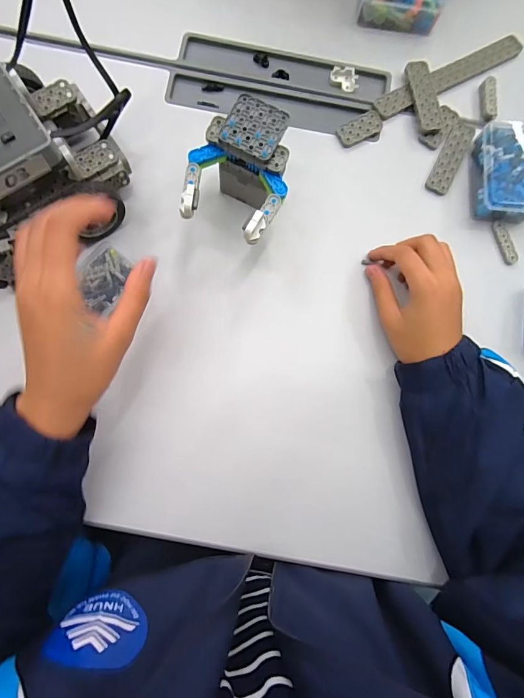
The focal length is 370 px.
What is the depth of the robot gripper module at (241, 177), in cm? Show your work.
Opposite edges: (238, 97), (190, 218)
True size ≈ 12.5 cm
Size in the image = sqrt((238 - 190)^2 + (218 - 97)^2) = 130 px
Depth = focal length * true size / size in the image = 370 * 12.5 / 130 = 35.6 cm
